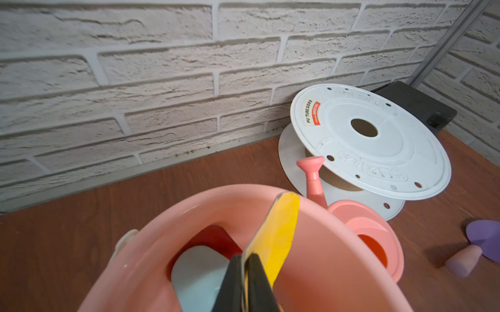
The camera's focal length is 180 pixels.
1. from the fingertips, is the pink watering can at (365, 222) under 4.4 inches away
no
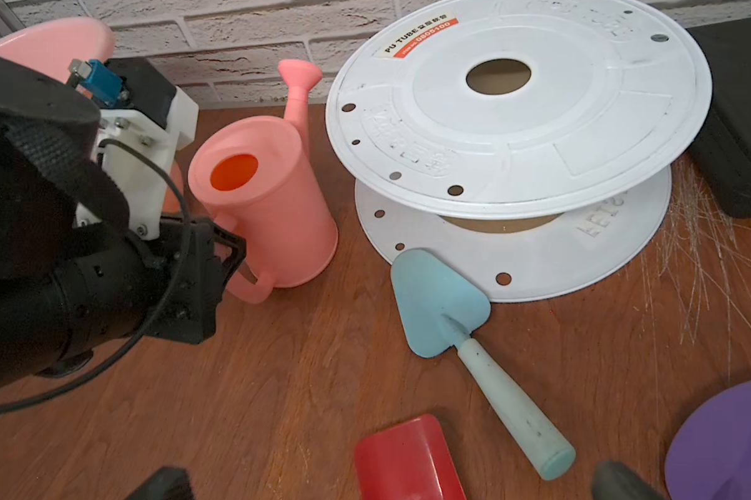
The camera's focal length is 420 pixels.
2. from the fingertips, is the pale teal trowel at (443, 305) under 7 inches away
no
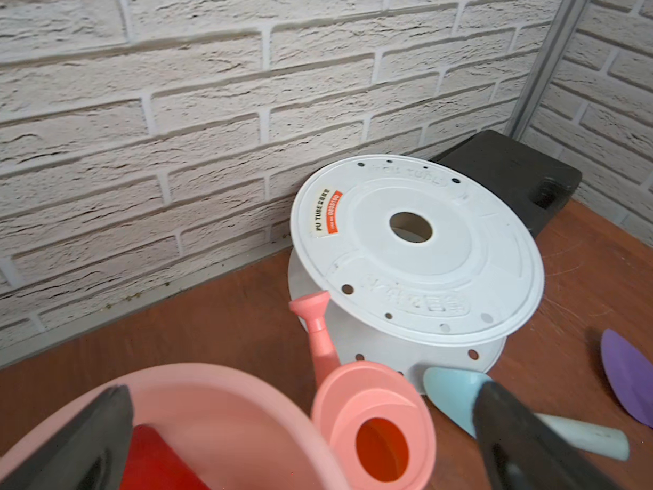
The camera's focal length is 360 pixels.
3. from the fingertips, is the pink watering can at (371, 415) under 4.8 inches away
no
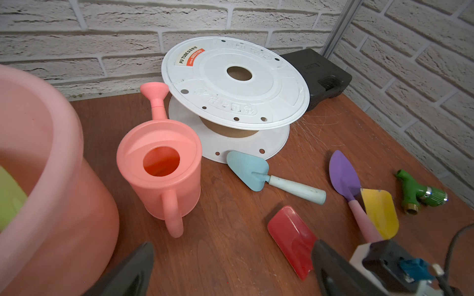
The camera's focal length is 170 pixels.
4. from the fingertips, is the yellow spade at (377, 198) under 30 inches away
yes
